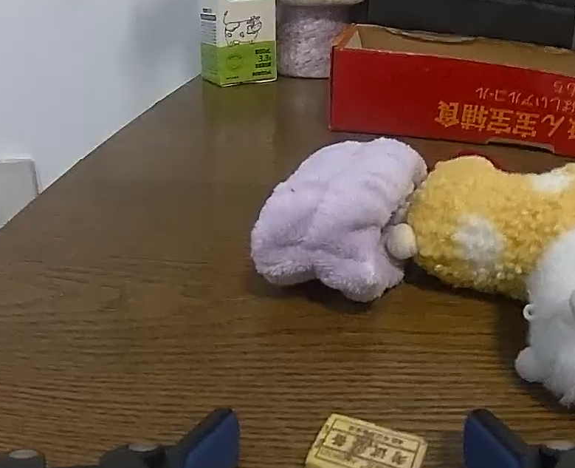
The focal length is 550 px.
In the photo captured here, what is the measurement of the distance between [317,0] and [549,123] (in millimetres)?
323

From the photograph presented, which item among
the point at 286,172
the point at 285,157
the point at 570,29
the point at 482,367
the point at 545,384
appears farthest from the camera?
the point at 570,29

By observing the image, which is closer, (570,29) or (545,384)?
(545,384)

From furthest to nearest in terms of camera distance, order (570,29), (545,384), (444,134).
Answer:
(570,29), (444,134), (545,384)

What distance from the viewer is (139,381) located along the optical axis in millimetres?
190

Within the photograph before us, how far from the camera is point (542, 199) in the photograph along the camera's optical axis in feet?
0.674

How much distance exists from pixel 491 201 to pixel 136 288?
6.30 inches

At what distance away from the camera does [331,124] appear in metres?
0.452

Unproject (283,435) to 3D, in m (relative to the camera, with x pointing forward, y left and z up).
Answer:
(0.167, 0.002, -0.064)

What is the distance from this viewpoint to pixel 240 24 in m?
0.598

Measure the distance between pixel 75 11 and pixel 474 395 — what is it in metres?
0.825

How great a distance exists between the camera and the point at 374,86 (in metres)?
0.427

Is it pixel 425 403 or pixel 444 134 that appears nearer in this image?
pixel 425 403

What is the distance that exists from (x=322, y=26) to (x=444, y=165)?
45.6 centimetres

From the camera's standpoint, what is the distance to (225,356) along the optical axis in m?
0.202

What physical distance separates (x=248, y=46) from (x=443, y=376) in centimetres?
51.4

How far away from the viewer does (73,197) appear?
34.5 cm

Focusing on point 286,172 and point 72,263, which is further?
point 286,172

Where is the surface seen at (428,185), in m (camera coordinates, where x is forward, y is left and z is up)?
(0.231, -0.060, 0.021)

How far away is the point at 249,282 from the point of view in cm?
24.9

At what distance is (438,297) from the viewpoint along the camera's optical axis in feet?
0.769

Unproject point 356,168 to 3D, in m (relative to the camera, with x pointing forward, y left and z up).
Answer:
(0.224, -0.028, 0.027)

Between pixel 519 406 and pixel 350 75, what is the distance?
0.317 m
